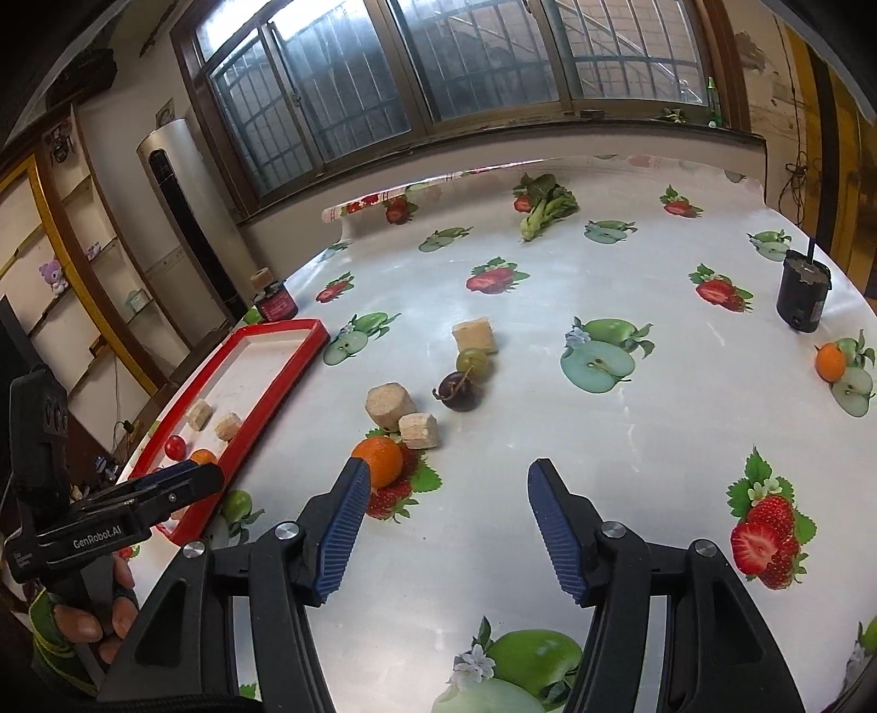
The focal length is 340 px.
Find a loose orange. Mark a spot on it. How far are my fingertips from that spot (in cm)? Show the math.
Where the fingertips would meet: pixel (450, 470), depth ~ 12.9 cm
Loose orange: pixel (379, 459), depth ~ 21.2 cm
Ahead = object depth - fingertip depth = 21.2 - 12.9 = 8.3 cm
Right of the fingertips ~ -4.5 cm
Down from the fingertips ~ 1.7 cm
Straight-line distance = sqrt(ahead**2 + right**2 + down**2) = sqrt(8.3**2 + (-4.5)**2 + 1.7**2) = 9.6 cm
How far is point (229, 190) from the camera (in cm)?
157.8
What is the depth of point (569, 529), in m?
0.077
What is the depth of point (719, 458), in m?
0.161
